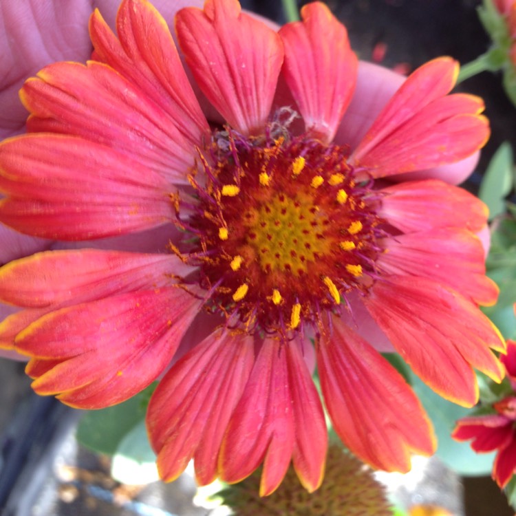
1. Which one's nearer, the surface at 310,442 or the green leaf seen at 444,431?
A: the surface at 310,442
B: the green leaf seen at 444,431
A
2. Under 0.3 m from the camera, the flower center disc?
A: Yes
B: No
A
3. Find the depth of the plant stem seen at 476,67.
A: 0.443 m
B: 0.151 m
C: 0.760 m
D: 0.258 m
B
4. please estimate depth for the surface at 404,112
A: 0.060 m
B: 0.028 m
C: 0.130 m
C
5. Which is the more faraway one, the surface at 329,344 or the surface at 110,320?
A: the surface at 110,320
B: the surface at 329,344
B
6. Distance from the surface at 404,112 to the plant stem seen at 476,67?
A: 0.030 m
B: 0.045 m
A
